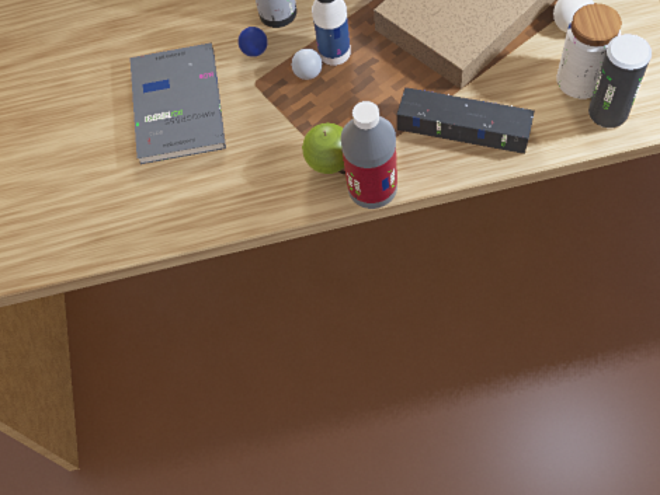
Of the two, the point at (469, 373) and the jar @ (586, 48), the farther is the point at (469, 373).
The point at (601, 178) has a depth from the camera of 2.0 m.
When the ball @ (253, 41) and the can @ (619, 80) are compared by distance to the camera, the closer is the can.
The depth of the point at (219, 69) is 1.3 m.
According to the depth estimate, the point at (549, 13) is 1.3 m from the camera.
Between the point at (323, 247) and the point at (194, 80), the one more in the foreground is the point at (194, 80).
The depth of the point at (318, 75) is 1.2 m.
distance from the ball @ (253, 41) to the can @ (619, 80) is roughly 0.5 m
